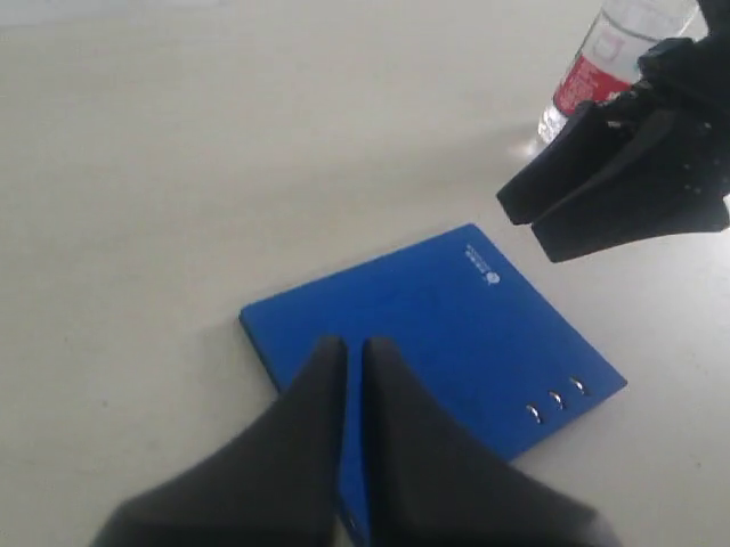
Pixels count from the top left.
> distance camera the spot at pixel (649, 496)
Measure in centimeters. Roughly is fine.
32 centimeters
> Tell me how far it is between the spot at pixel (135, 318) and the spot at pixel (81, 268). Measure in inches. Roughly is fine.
2 inches
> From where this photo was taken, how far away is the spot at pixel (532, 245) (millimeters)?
437 millimeters
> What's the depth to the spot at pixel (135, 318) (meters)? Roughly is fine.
0.34 meters
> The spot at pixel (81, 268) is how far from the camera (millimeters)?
352 millimeters
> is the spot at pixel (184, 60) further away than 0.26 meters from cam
yep
